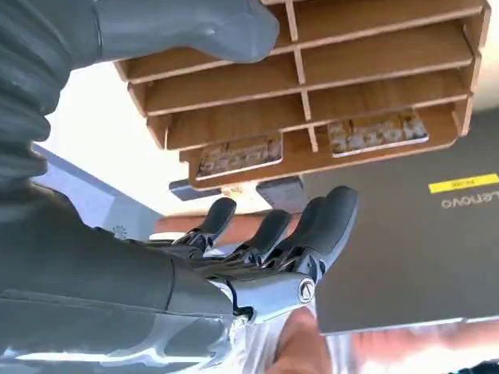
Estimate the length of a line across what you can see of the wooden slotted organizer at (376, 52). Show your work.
Physical size ≈ 20.5 cm
Edge pixels: (139, 107), (481, 47)
Size in the image = √((481 − 139)² + (107 − 47)²) = 347 px
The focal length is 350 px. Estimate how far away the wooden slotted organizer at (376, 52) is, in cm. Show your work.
Distance from the camera = focal length × physical size / size in the image = 350 × 20.5 / 347 = 20.7 cm
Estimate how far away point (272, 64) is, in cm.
21.6
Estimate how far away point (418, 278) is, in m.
0.324
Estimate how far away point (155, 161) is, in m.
0.483
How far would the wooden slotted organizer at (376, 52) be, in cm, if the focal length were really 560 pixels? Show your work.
Distance from the camera = focal length × physical size / size in the image = 560 × 20.5 / 347 = 33.1 cm
